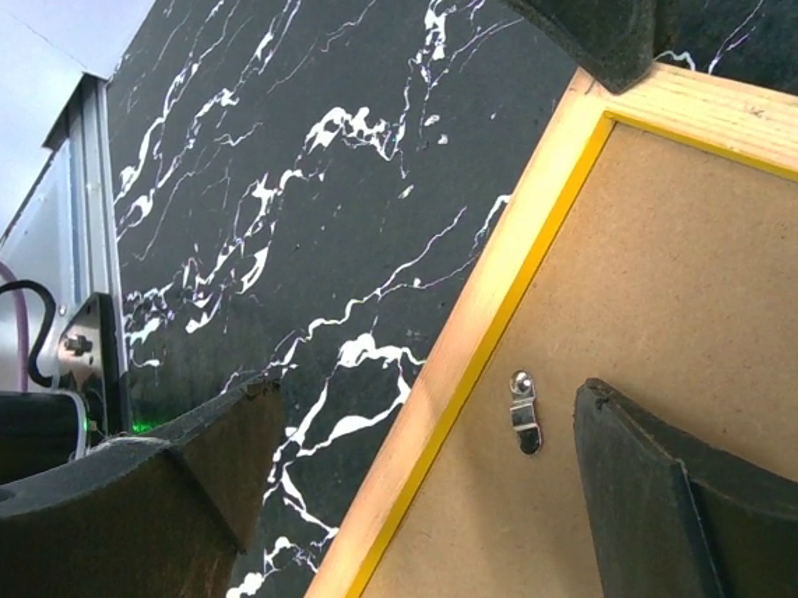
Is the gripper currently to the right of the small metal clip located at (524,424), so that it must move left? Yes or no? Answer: No
